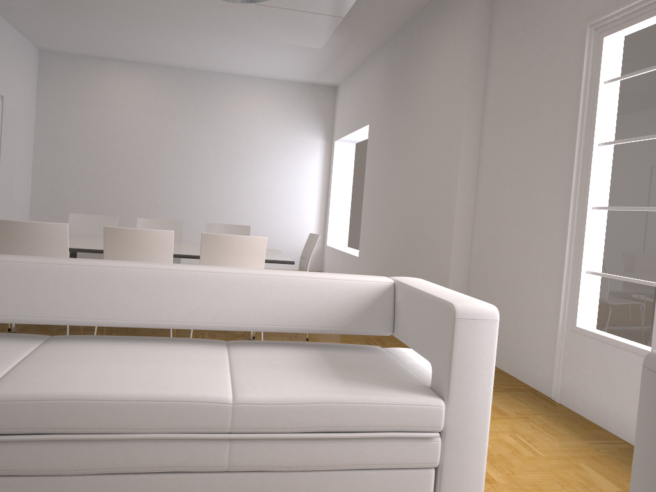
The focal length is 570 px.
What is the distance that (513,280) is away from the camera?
14.5 feet

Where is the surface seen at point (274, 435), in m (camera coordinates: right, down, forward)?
(-0.18, 0.67, 1.89)

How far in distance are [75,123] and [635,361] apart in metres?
9.38

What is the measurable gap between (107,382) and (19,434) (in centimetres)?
29

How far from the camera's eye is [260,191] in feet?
34.5

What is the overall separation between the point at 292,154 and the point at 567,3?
7.02 metres

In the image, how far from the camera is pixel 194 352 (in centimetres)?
232

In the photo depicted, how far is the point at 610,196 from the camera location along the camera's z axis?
3492 millimetres

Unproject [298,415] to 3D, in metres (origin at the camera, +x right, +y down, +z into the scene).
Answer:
(-0.10, 0.61, 1.90)

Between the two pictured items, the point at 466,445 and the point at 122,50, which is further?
the point at 122,50

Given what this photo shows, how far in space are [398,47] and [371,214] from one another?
7.22 feet

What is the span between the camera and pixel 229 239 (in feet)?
13.3

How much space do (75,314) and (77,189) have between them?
831 centimetres

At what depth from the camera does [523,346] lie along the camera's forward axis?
4234mm

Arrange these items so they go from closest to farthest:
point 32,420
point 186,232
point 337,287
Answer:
point 32,420 < point 337,287 < point 186,232

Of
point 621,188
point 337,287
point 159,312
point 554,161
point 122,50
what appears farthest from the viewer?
point 122,50

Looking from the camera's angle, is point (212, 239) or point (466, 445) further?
point (212, 239)

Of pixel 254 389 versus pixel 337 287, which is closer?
pixel 254 389

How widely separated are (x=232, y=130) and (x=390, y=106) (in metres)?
3.99

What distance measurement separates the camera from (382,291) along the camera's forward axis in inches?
103

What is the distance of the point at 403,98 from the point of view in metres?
6.77

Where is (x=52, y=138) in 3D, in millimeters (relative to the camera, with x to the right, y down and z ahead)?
(-4730, -1636, 9742)

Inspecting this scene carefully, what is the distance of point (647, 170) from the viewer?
320 cm
